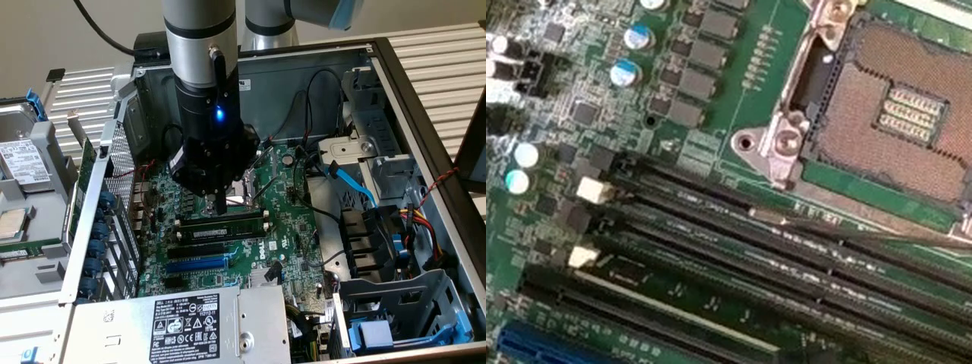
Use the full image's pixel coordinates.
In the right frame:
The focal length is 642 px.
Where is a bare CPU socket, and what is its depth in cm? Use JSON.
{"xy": [911, 108], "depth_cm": 21.3}
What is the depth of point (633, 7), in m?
0.215
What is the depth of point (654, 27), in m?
0.215
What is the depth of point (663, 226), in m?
0.216
